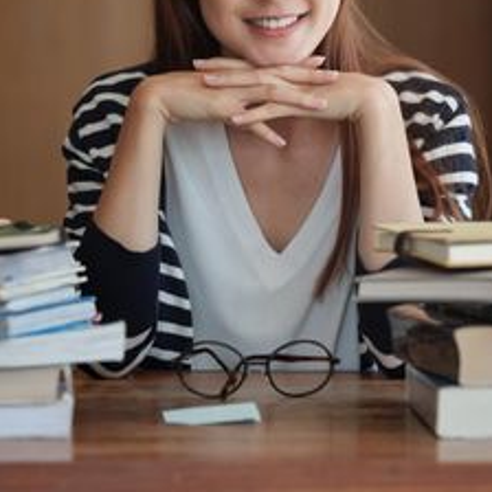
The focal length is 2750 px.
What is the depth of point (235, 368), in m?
2.440
